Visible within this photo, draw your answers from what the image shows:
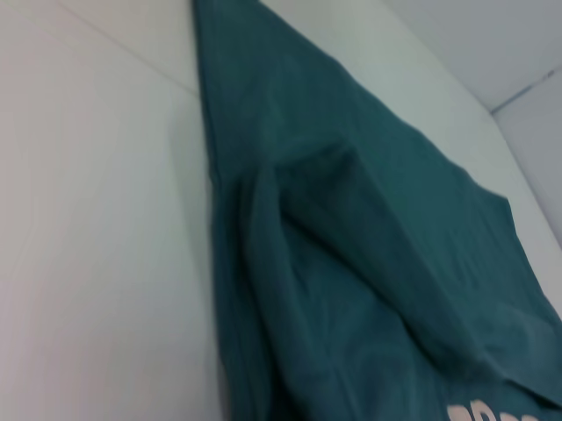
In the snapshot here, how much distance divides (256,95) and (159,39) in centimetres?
7.3

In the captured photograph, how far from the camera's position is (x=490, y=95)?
105.1 centimetres

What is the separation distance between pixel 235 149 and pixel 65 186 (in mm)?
116

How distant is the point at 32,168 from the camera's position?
199 millimetres

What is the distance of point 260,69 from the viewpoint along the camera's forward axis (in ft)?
1.250

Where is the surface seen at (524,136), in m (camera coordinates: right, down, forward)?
(0.470, -0.147, 1.019)

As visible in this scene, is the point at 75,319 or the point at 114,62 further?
the point at 114,62

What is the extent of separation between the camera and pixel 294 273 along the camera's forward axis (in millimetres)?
280

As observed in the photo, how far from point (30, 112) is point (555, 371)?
497 mm

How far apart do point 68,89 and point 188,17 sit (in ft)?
0.470

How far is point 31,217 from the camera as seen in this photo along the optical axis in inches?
7.36

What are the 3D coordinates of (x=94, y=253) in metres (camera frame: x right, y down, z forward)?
(-0.067, 0.014, 0.199)

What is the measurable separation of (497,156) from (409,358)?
65.4 cm

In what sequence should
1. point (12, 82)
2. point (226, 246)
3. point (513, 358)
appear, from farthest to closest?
point (513, 358) → point (226, 246) → point (12, 82)

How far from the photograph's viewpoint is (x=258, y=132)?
0.331 m

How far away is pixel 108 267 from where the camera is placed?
0.200 meters

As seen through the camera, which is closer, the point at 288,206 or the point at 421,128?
the point at 288,206

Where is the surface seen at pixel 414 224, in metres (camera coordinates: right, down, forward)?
(0.117, 0.008, 0.451)

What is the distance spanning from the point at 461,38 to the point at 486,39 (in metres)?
0.046

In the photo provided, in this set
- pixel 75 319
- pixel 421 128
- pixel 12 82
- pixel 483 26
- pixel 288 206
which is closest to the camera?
pixel 75 319

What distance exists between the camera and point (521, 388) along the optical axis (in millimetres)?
426

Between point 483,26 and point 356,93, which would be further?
point 483,26

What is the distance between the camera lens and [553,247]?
840 mm
